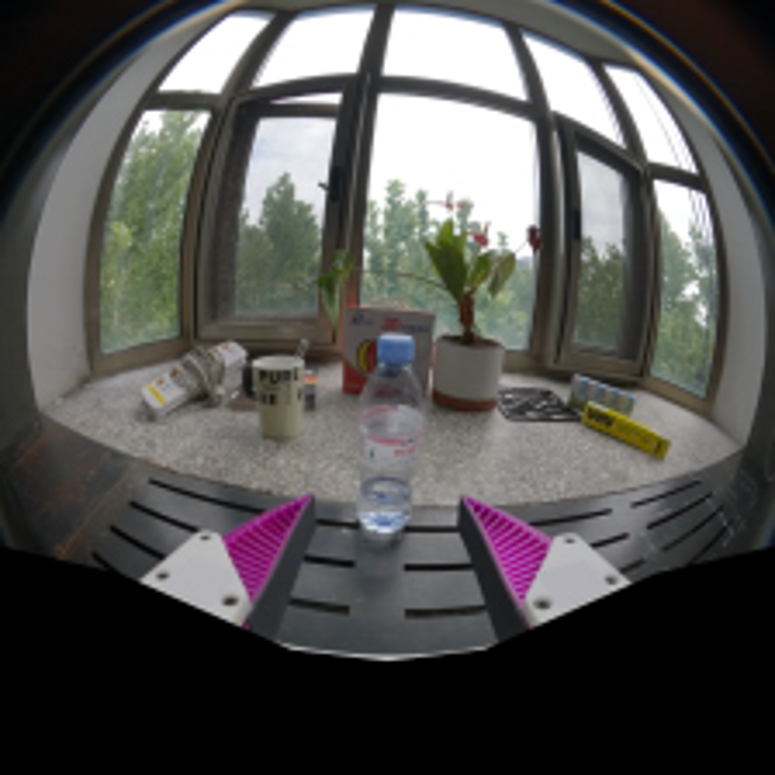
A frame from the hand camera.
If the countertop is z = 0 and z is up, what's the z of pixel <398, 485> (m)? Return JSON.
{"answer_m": 0.074}
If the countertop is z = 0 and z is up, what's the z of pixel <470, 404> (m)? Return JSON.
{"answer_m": 0.021}
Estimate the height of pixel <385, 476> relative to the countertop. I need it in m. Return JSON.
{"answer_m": 0.086}
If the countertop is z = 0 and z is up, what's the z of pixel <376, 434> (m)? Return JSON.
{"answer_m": 0.131}
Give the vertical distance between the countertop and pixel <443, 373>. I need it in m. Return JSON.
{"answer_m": 0.077}
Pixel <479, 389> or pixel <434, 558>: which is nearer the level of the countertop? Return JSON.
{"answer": "pixel <434, 558>"}
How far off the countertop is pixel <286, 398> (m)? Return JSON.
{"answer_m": 0.078}
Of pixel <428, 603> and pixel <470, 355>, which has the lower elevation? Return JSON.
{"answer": "pixel <428, 603>"}
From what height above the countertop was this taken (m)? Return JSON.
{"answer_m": 0.259}
